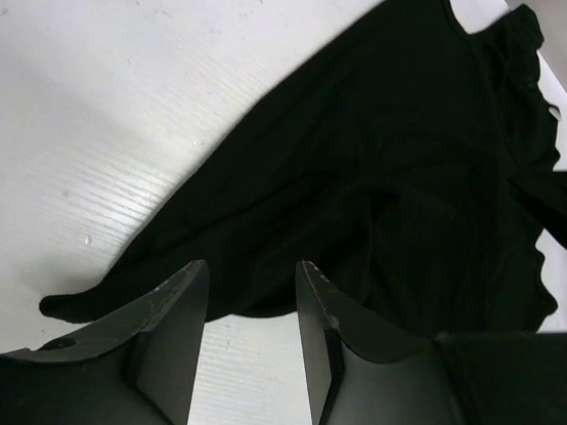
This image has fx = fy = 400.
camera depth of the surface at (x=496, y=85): 46.6 centimeters.
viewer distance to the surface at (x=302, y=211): 26.5 centimeters.
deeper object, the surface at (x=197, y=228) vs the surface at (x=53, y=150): The surface at (x=197, y=228).
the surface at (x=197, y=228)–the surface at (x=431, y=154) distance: 24.6 centimeters.
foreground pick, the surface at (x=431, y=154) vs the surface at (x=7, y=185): The surface at (x=7, y=185).
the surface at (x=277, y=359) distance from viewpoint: 25.7 centimeters.
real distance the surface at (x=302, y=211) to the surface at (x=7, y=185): 16.6 centimeters.
